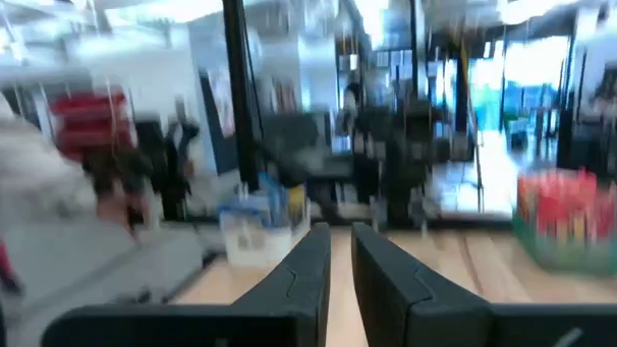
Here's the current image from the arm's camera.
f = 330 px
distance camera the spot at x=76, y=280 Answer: 2.31 meters
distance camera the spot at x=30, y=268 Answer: 2.58 meters
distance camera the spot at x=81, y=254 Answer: 2.78 meters
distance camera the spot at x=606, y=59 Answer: 3.55 meters
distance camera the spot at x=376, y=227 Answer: 0.75 meters
